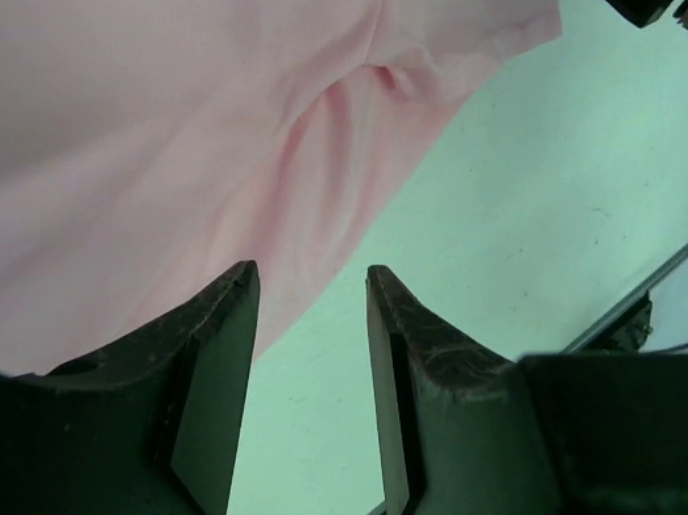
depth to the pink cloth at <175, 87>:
21.6 centimetres
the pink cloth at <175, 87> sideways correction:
left 5.9 centimetres
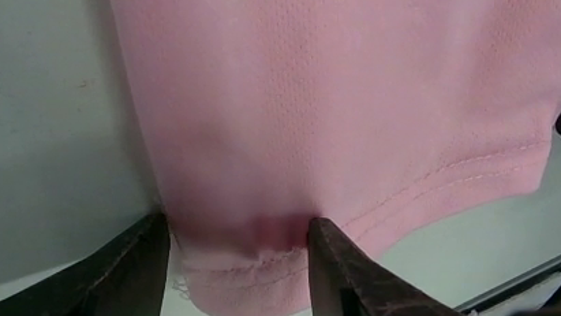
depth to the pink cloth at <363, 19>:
13.2 centimetres
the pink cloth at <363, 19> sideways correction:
right 3.2 centimetres
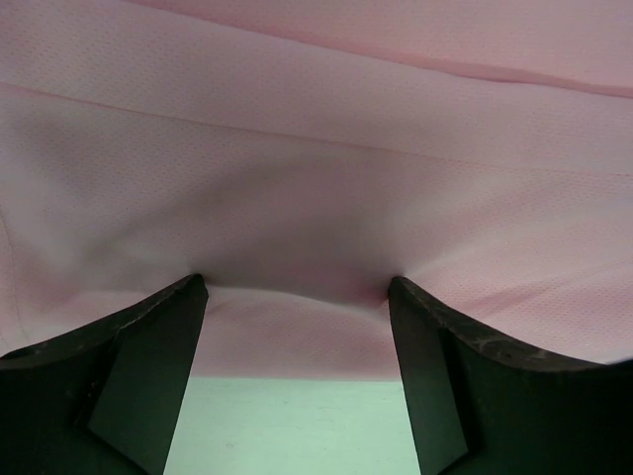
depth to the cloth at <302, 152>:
11.9 centimetres
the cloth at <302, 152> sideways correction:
right 0.3 centimetres
